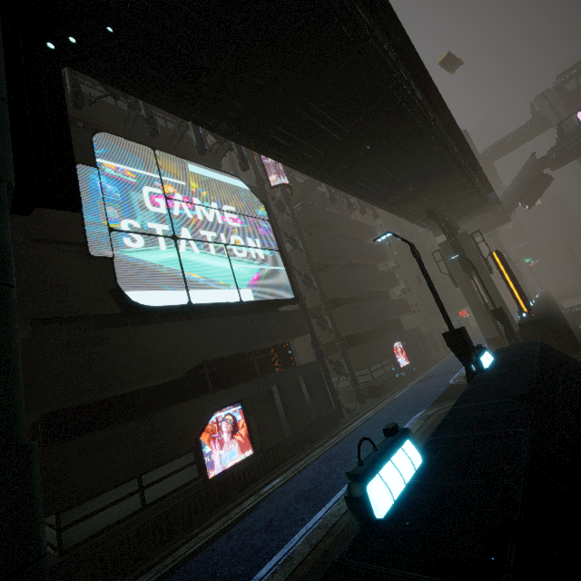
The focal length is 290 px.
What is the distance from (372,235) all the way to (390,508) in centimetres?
3084

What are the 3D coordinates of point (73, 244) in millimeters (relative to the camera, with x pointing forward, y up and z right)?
(11047, 1743, -8268)

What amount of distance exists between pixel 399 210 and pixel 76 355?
62.5 feet

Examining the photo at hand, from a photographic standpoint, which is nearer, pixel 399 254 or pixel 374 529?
pixel 374 529

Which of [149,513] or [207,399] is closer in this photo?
[149,513]

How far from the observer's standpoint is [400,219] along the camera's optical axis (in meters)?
36.4

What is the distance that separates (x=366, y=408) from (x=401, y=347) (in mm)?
9083

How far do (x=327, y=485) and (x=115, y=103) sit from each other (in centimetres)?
1984

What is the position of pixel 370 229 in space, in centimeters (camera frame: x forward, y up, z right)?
(3067, 647, 848)

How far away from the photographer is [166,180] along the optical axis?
44.0 ft

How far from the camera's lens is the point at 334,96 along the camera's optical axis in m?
9.33

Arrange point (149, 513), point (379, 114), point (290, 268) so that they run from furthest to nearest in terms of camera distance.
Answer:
point (290, 268)
point (379, 114)
point (149, 513)

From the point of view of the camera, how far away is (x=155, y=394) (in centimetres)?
1092

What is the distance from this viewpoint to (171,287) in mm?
11344

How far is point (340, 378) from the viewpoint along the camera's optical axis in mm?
21562

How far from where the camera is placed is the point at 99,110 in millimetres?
13977

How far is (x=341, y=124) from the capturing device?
34.7 feet

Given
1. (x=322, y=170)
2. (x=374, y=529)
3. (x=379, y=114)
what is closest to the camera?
(x=374, y=529)

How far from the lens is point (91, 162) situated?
38.1ft

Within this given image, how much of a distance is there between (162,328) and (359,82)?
10.6 meters

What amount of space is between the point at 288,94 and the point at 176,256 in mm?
7290

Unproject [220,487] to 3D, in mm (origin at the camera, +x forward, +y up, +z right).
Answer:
(9836, -6655, -2382)

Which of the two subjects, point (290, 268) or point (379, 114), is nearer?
point (379, 114)
